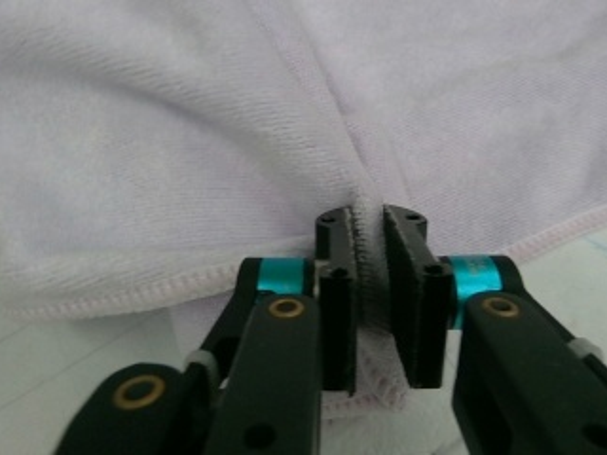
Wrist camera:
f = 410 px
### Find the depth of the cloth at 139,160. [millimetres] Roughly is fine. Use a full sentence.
The cloth at 139,160 lies at roughly 135 mm from the camera.

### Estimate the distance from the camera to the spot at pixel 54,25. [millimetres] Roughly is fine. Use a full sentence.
The distance from the camera to the spot at pixel 54,25 comes out to 145 mm.

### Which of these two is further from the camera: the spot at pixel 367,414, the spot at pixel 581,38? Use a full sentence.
Depth comparison of the spot at pixel 367,414 and the spot at pixel 581,38: the farther is the spot at pixel 581,38.

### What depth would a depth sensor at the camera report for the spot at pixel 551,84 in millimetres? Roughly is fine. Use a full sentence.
From the lens, the spot at pixel 551,84 is about 150 mm away.

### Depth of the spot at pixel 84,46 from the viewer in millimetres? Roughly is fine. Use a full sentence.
Looking through the camera, the spot at pixel 84,46 is about 138 mm away.

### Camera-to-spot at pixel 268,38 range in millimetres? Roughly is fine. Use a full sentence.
The spot at pixel 268,38 lies at roughly 142 mm from the camera.

